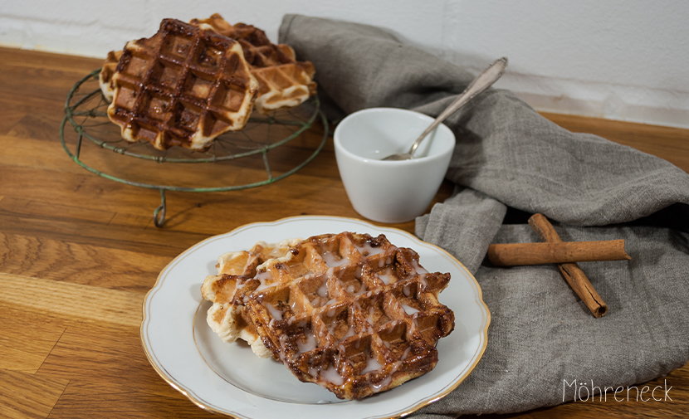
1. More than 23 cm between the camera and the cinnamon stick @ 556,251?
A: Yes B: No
A
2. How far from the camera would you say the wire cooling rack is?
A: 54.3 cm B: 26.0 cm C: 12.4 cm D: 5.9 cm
A
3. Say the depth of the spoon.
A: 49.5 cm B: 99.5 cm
A
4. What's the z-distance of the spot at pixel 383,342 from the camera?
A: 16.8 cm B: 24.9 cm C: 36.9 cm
C
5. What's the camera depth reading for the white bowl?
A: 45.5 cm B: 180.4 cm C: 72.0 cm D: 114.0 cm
A
